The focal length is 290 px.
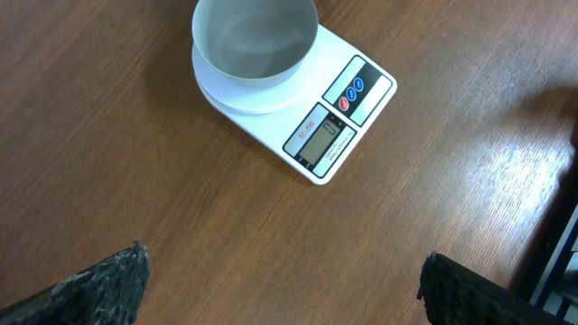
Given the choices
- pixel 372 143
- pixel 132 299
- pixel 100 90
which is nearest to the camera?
pixel 132 299

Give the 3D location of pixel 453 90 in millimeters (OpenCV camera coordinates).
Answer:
(197, -87, 349)

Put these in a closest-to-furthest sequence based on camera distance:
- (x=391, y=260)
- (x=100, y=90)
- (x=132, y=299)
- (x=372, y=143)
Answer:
(x=132, y=299) → (x=391, y=260) → (x=372, y=143) → (x=100, y=90)

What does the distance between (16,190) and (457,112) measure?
0.525 m

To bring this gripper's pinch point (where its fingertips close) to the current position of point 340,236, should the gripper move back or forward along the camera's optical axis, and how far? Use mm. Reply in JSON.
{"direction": "forward", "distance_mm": 224}

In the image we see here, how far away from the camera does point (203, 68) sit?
1.052ft

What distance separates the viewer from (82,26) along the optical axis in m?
0.382

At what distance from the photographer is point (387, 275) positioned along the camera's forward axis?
0.310 metres

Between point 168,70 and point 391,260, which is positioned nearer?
point 391,260

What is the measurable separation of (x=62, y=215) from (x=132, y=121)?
0.132 meters

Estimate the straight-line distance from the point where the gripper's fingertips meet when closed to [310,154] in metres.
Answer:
0.228

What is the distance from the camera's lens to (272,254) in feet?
1.040

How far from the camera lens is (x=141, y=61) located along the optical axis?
36.8cm

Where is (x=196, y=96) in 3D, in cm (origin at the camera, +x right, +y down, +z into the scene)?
(-11.3, -8.2, 35.7)

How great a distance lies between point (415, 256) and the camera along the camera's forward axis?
313 millimetres

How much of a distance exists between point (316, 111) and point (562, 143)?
0.939ft

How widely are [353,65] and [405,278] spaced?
241mm

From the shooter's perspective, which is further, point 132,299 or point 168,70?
point 168,70

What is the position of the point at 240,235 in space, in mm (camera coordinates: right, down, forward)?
(-53, 79, 322)

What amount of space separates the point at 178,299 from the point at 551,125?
18.31 inches

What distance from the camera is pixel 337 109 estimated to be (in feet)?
1.074

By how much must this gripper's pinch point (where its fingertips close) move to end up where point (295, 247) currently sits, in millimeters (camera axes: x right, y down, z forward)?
(8, 58, 223)

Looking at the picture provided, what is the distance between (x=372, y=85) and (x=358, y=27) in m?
0.090

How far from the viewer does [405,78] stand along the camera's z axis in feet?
1.159

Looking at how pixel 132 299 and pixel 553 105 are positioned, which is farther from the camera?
pixel 553 105

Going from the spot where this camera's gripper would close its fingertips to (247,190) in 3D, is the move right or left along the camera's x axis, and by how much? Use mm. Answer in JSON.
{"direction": "left", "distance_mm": 46}

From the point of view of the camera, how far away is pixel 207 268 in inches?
12.43
